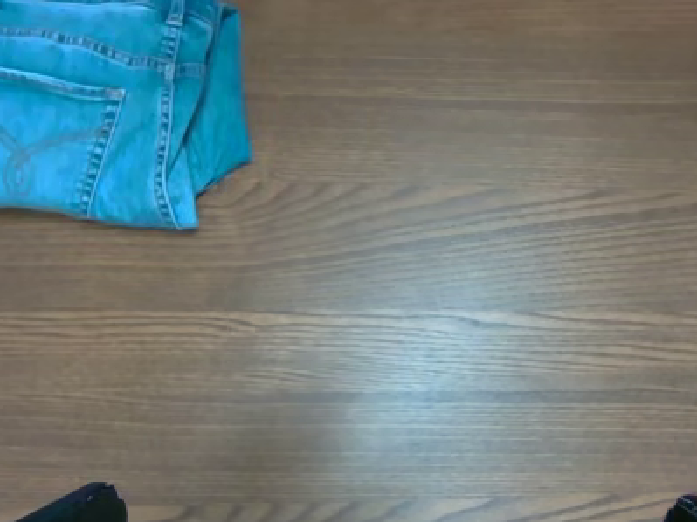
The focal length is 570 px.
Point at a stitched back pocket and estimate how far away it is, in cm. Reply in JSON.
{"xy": [32, 121], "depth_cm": 46.1}
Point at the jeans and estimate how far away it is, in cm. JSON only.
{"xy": [86, 124], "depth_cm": 46.7}
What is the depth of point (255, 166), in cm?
52.1
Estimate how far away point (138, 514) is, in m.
0.455
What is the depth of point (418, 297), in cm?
51.1
